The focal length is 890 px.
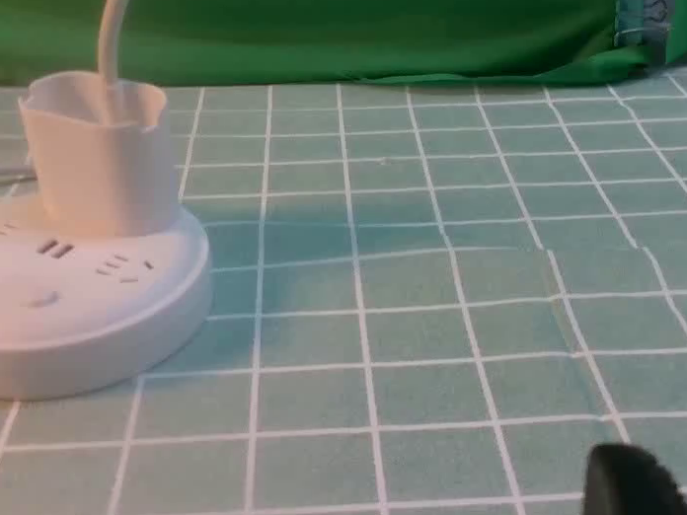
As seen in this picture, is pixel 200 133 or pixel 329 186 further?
pixel 200 133

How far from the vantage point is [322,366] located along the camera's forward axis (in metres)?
0.379

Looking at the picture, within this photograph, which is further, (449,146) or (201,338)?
(449,146)

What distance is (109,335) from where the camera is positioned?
1.179 feet

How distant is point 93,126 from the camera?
1.233 feet

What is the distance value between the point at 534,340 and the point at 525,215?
11.0 centimetres

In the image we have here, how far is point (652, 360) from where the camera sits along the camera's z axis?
1.245 ft

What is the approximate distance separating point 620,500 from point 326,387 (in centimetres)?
27.2

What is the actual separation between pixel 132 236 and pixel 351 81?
28.4cm

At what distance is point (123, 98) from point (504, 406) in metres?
0.212

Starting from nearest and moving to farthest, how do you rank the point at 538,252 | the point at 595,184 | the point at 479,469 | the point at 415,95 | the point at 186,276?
the point at 479,469, the point at 186,276, the point at 538,252, the point at 595,184, the point at 415,95

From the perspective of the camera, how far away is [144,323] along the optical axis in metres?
0.367

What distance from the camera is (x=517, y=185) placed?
1.676 feet

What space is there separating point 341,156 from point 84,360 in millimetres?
237

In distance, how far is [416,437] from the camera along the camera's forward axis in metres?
0.342

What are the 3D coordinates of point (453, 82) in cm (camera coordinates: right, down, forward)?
(7.9, -12.5, 63.9)

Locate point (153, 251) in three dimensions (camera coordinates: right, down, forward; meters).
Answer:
(-0.085, -0.003, 0.401)

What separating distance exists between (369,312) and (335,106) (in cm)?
24.0

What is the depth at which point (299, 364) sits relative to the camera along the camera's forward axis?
0.381m

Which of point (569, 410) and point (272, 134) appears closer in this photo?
point (569, 410)

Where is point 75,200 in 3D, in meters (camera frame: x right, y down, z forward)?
(-0.121, -0.026, 0.406)

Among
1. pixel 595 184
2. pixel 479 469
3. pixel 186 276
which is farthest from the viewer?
pixel 595 184

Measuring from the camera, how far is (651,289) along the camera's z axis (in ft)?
1.387
